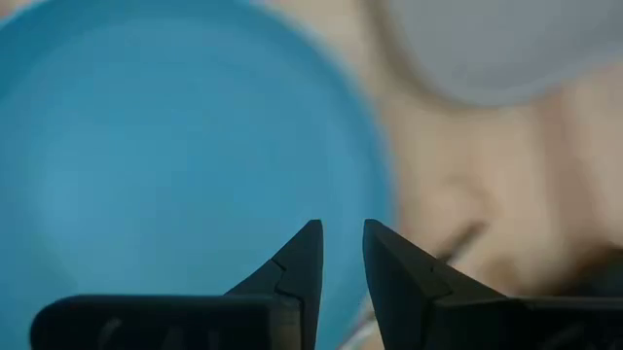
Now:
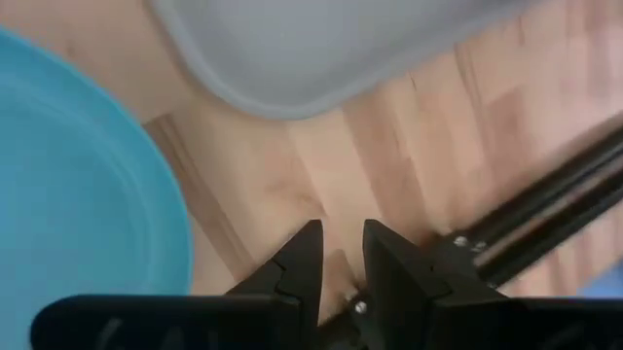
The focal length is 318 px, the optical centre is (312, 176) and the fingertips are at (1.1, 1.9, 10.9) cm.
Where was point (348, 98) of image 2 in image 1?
[537, 91]
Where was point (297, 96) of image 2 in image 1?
[492, 86]
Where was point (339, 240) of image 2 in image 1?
[508, 245]
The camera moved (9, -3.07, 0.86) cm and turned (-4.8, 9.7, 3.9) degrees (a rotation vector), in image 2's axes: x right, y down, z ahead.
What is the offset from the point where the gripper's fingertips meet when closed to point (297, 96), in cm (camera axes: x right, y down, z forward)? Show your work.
Match in image 1: (492, 86)
Lens distortion: small
With the camera's turn undone = (492, 86) rotated by (4.8, -9.7, -3.9) degrees = (424, 55)
Parallax in x = 424 - 297 = 127 px
Pixels from centre = 424 - 312 = 112 px
Depth = (focal length * move right - pixels from centre * move ahead) / parallax = (318 * 9 - 112 * 0.86) / 127 = (2862 - 96.32) / 127 = 2765.68 / 127 = 21.8 cm
Right of the camera = (x - centre x) * depth / focal length = (297 - 312) * 21.8 / 318 = -1.0 cm
Down from the camera = (y - centre y) * depth / focal length = (96 - 176) * 21.8 / 318 = -5.5 cm
Offset = (right, down, depth) - fingertips = (-1.0, -5.5, 21.8) - (1.1, 1.9, 10.9) = (-2.1, -7.4, 10.9) cm
If I closed now, would that point be between the fingertips? no
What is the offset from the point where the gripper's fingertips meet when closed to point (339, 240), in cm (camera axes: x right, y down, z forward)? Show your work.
Match in image 1: (508, 245)
Lens distortion: small
With the camera's turn undone = (508, 245) rotated by (4.8, -9.7, -3.9) degrees = (441, 203)
Parallax in x = 441 - 339 = 102 px
Pixels from centre = 441 - 312 = 129 px
Depth = (focal length * move right - pixels from centre * move ahead) / parallax = (318 * 9 - 129 * 0.86) / 102 = (2862 - 110.94) / 102 = 2751.06 / 102 = 27.0 cm
Right of the camera = (x - centre x) * depth / focal length = (339 - 312) * 27.0 / 318 = 2.3 cm
Down from the camera = (y - centre y) * depth / focal length = (240 - 176) * 27.0 / 318 = 5.4 cm
Offset = (right, down, depth) - fingertips = (2.3, 5.4, 27.0) - (1.1, 1.9, 10.9) = (1.2, 3.5, 16.1) cm
If I closed now, would that point be between the fingertips? no
